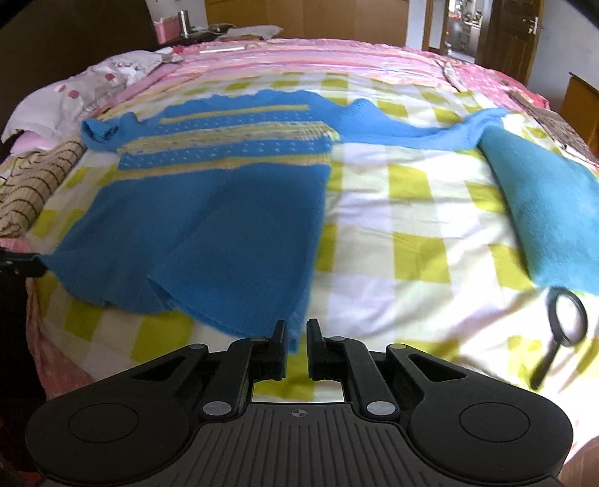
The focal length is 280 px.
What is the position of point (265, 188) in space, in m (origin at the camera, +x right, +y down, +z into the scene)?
(-0.038, -0.078, 0.304)

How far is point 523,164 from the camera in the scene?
10.07 inches

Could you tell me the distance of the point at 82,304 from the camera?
0.762 ft

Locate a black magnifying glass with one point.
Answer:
(562,330)

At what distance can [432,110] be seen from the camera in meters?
0.443

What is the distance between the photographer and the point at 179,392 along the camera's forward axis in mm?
60

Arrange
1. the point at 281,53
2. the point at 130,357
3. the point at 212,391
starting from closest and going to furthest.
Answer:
the point at 212,391 < the point at 130,357 < the point at 281,53

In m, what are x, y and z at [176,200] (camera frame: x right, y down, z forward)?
(-0.147, -0.070, 0.303)

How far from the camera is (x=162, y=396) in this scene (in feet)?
0.183

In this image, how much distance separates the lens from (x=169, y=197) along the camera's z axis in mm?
307

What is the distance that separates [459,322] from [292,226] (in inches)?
7.01

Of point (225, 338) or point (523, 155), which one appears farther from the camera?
point (523, 155)

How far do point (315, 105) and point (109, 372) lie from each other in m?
0.474

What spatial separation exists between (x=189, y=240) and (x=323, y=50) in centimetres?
95.9

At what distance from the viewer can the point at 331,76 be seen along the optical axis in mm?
567

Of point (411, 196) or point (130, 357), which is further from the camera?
point (411, 196)

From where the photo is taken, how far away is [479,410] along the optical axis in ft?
0.164

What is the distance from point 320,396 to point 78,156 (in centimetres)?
61.7

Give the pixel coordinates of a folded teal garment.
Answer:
(543, 209)
